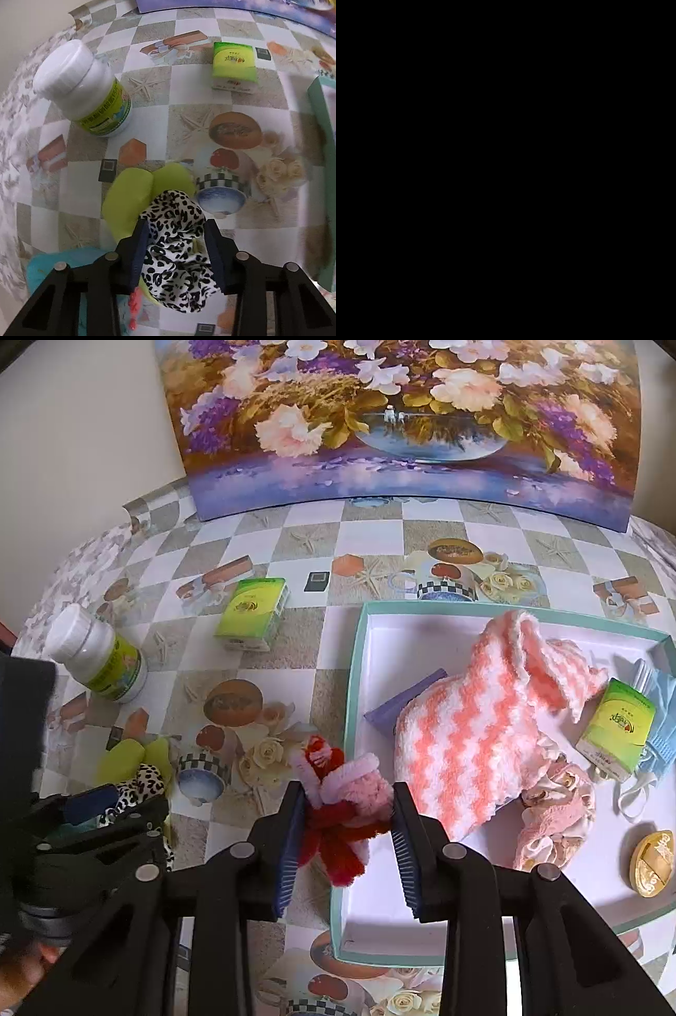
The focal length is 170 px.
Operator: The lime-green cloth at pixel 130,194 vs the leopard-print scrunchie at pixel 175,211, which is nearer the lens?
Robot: Between the lime-green cloth at pixel 130,194 and the leopard-print scrunchie at pixel 175,211, the one closer to the camera is the leopard-print scrunchie.
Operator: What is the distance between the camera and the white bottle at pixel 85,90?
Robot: The range from the camera to the white bottle at pixel 85,90 is 0.112m.
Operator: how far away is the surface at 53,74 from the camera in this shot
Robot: The surface at 53,74 sits 0.087m from the camera.
